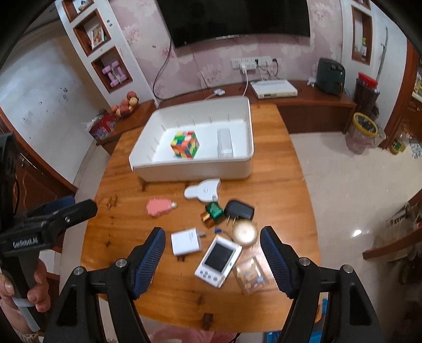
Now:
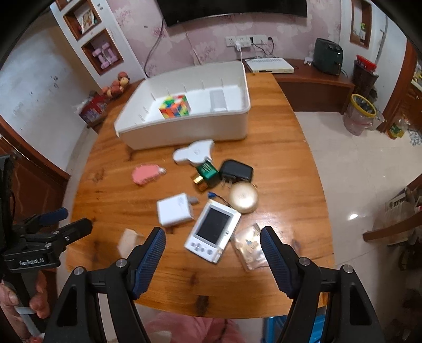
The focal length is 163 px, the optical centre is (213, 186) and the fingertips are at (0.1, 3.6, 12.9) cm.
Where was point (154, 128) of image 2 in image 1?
[167, 167]
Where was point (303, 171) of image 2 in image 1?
[299, 208]
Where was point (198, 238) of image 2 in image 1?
[206, 267]
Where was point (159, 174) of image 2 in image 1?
[171, 208]
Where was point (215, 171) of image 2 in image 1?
[221, 212]
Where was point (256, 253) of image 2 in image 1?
[253, 281]
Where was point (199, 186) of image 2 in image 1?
[207, 222]
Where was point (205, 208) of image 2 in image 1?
[212, 243]
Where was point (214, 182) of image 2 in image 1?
[220, 219]
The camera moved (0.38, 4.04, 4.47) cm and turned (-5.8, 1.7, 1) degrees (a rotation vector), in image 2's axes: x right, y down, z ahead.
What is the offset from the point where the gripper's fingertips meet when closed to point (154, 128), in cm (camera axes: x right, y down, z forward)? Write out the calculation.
Match in image 1: (167, 167)
Lens distortion: too large to triangulate
Depth by eye: about 29.7 cm
Right of the camera: about -11.8 cm
Down from the camera: about -11.5 cm
Offset = (right, down, depth) - fingertips = (-11.8, -11.5, 29.7) - (0.1, 3.6, 12.9) = (-11.9, -15.1, 16.8) cm
Between the fingers? no
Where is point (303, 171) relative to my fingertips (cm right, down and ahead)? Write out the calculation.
Match in image 1: (299, 208)
Lens distortion: too large to triangulate
Depth by eye: about 27.1 cm
Right of the camera: about 16.9 cm
Down from the camera: about -2.9 cm
Offset = (right, down, depth) - fingertips = (16.9, -2.9, 27.1) - (0.1, 3.6, 12.9) = (16.8, -6.5, 14.2) cm
Between the fingers? no
